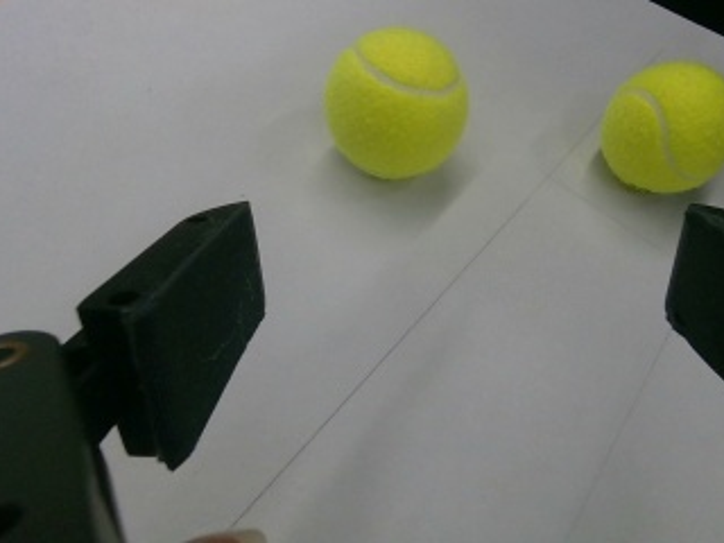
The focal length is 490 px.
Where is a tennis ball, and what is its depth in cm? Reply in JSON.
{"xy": [397, 93], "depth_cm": 19.9}
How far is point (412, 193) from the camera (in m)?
0.246
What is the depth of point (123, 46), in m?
0.270
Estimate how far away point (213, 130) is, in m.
0.247
